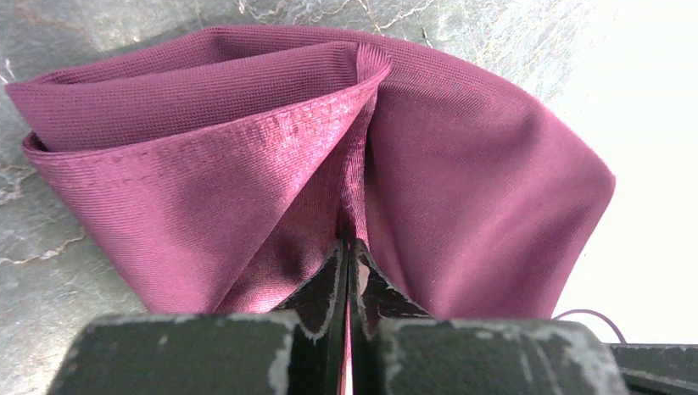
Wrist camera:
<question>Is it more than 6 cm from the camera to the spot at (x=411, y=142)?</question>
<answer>yes</answer>
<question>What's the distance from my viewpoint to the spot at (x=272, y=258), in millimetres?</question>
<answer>It's 114 mm away.</answer>
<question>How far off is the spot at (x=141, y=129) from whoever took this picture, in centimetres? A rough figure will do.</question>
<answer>The camera is 7 cm from the spot at (x=141, y=129).</answer>
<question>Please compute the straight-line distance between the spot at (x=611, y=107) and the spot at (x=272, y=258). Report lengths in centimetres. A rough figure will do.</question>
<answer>It's about 40 cm.</answer>
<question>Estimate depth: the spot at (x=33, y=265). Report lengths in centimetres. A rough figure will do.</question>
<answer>Its depth is about 8 cm.</answer>
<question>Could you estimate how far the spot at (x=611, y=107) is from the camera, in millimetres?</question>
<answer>That's 362 mm.</answer>
